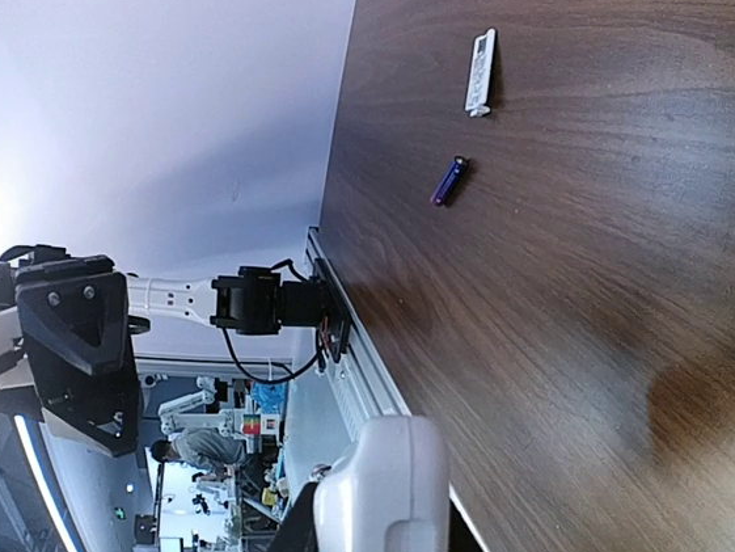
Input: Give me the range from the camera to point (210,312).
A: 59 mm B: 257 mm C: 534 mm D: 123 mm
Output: C: 534 mm
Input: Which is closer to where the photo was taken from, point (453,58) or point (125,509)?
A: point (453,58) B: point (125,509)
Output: A: point (453,58)
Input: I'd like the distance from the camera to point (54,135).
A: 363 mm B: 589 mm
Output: B: 589 mm
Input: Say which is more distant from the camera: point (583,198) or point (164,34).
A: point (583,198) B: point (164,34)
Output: B: point (164,34)
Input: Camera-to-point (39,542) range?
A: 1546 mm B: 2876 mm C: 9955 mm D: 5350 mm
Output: B: 2876 mm
